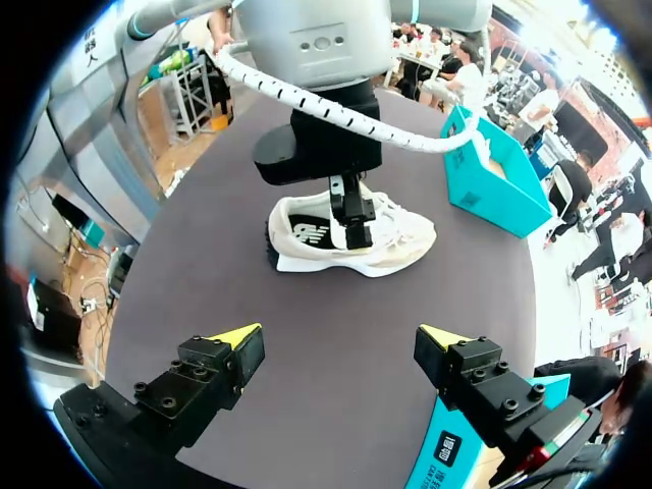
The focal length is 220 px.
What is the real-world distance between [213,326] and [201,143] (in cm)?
190.3

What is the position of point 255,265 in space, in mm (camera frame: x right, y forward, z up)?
(-144, 340, -25)

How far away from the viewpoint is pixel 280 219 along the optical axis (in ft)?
0.894

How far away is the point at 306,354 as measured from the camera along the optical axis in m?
0.295

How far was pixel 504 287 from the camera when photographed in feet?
1.304

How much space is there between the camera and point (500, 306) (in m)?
0.376

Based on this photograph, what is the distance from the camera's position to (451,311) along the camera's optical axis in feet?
1.170

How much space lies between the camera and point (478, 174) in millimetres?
374

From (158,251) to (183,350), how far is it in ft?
1.297

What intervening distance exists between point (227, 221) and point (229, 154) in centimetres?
20.6

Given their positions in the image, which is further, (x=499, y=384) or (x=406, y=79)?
(x=406, y=79)

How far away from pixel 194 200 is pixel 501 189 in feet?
2.247

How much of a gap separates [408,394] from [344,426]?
115 millimetres

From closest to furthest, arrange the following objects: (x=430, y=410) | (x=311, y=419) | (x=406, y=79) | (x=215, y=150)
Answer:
(x=311, y=419)
(x=430, y=410)
(x=215, y=150)
(x=406, y=79)

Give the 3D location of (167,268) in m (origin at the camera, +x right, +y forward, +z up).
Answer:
(-0.326, 0.306, -0.034)

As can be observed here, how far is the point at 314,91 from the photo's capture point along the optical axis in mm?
109

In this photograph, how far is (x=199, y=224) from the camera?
35.3 centimetres

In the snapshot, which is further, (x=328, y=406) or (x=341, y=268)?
(x=341, y=268)

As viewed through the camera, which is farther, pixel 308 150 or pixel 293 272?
pixel 293 272

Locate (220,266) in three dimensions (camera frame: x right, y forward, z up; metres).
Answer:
(-0.208, 0.329, -0.027)

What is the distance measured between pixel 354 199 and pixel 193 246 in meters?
0.329

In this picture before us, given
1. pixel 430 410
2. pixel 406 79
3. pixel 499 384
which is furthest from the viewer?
pixel 406 79

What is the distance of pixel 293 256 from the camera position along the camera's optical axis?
0.313m
